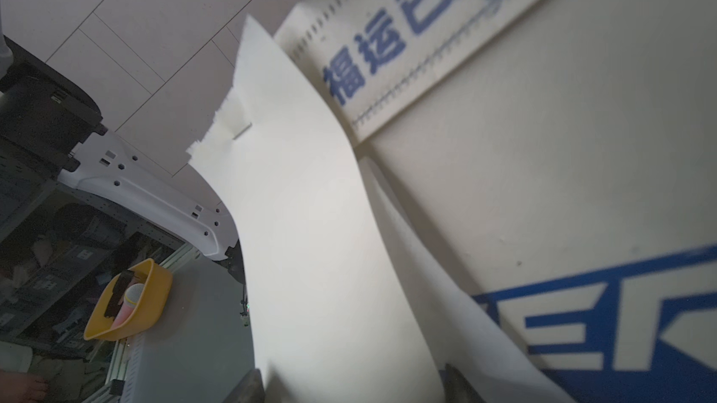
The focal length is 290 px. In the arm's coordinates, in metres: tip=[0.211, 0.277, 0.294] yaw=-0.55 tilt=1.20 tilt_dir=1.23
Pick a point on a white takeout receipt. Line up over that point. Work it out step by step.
White takeout receipt: pixel (308, 235)
Going straight down, the gripper lands at: (352, 381)
Error right in the picture ≈ 0.006 m, ignoring height (the point only appears left of the landing spot because of the viewpoint)
Error up in the picture ≈ 0.028 m
Picture right, in the arm's axes = (cos(yaw), sin(yaw)) = (cos(-0.55), sin(-0.55)) = (0.853, -0.523)
Picture up, in the arm's axes = (-sin(yaw), cos(yaw)) = (0.523, 0.853)
Move = error right × picture right + error up × picture up = 0.006 × (0.853, -0.523) + 0.028 × (0.523, 0.853) = (0.020, 0.021) m
Goal = tip + move = (0.211, 0.277) + (0.020, 0.021) = (0.231, 0.298) m
Length of the move = √(0.020² + 0.021²) = 0.029 m
Already lined up (within 0.02 m)? 0.029 ≥ 0.02, so no
